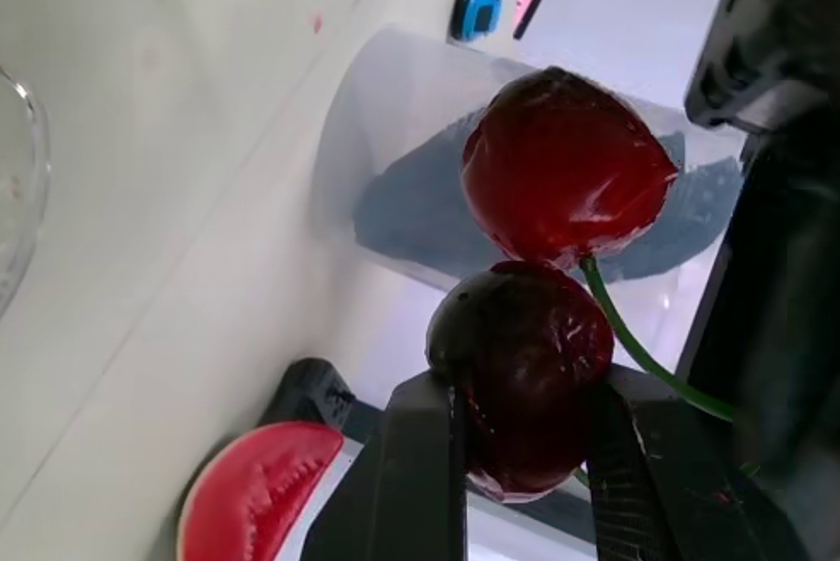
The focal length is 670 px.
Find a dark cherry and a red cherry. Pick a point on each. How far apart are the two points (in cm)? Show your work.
Dark cherry: at (517, 374), depth ≈ 8.9 cm
Red cherry: at (568, 164), depth ≈ 9.8 cm
Offset across the image ≈ 3.1 cm
Depth offset = 9.8 - 8.9 = 0.9 cm
Straight-line distance = sqrt(offset across the image^2 + depth offset^2) = sqrt(3.1^2 + 0.9^2) = 3.2 cm
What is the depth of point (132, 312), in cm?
29.5
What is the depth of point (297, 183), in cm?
41.2
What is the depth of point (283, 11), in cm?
32.3
